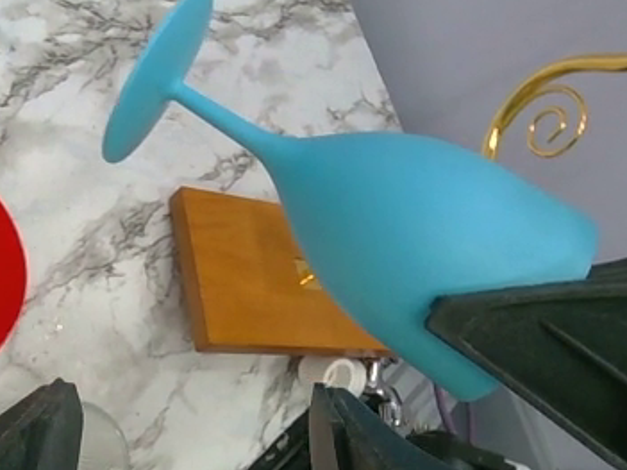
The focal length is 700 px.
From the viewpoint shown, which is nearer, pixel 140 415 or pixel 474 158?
pixel 474 158

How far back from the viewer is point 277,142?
273 millimetres

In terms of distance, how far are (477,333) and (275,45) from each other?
0.430m

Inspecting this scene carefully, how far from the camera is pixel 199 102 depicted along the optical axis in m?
0.272

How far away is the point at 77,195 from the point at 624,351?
1.146 feet

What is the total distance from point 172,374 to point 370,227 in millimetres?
289

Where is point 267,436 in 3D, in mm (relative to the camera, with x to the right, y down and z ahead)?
(-37, 160, 545)

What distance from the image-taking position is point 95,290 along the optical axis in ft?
1.507

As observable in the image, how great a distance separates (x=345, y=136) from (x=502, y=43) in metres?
0.447

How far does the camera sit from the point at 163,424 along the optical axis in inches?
18.92

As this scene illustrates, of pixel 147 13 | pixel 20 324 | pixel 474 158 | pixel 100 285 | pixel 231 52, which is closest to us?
pixel 474 158

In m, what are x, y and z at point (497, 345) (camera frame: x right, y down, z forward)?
(0.061, 0.038, 0.243)

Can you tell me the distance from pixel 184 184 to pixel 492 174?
30.9cm

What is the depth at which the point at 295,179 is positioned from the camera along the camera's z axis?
26.8 cm

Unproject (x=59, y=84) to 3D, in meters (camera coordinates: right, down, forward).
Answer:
(-0.171, -0.101, 0.466)

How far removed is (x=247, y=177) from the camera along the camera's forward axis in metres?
0.571

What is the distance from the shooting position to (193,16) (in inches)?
10.23

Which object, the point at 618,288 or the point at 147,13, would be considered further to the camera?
the point at 147,13

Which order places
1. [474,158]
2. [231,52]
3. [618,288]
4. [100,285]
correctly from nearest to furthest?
1. [618,288]
2. [474,158]
3. [100,285]
4. [231,52]

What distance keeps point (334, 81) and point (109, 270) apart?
297 mm

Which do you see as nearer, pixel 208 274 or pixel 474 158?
pixel 474 158

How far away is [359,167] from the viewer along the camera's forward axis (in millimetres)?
256

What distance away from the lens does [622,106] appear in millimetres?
633
